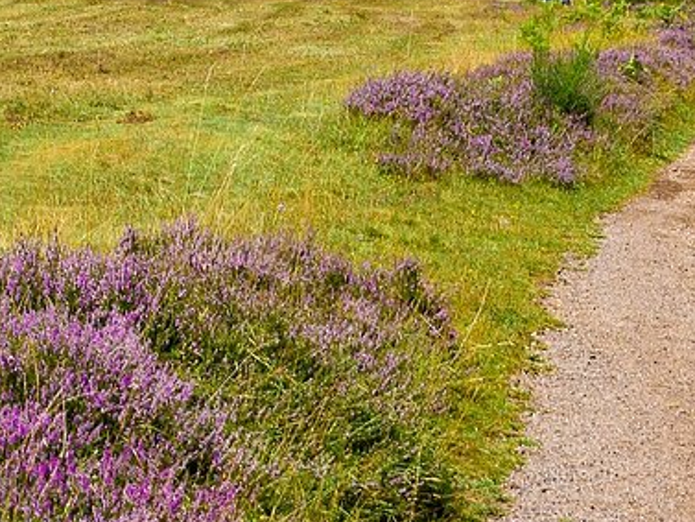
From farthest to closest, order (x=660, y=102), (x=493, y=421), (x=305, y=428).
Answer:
(x=660, y=102)
(x=493, y=421)
(x=305, y=428)

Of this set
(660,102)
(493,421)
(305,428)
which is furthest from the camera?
(660,102)

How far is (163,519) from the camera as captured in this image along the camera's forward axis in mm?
5823

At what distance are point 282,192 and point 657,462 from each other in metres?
7.45

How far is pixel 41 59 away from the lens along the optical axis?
3360 cm

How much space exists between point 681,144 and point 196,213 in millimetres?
11490

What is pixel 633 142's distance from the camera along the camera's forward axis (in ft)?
68.9

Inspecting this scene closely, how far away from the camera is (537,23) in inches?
1108

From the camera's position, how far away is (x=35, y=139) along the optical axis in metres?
21.2

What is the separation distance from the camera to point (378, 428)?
26.0 ft

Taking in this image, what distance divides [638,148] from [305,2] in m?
38.3

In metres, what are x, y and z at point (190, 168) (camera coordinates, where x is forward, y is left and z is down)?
(17.45, 1.62, -0.94)

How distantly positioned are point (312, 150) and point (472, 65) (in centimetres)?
744

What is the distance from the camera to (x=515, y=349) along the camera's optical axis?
34.8 feet

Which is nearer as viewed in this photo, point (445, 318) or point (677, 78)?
point (445, 318)

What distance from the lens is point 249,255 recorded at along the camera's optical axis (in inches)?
389

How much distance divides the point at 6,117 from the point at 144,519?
703 inches

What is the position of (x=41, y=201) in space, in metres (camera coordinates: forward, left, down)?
(16.10, 2.92, -0.55)

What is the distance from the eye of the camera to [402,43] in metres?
38.7

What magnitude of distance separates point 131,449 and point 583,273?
759 cm

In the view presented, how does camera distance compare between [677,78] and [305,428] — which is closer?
[305,428]

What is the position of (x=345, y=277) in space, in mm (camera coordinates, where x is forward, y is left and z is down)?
(10263, 13, 106)

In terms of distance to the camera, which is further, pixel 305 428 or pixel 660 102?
pixel 660 102
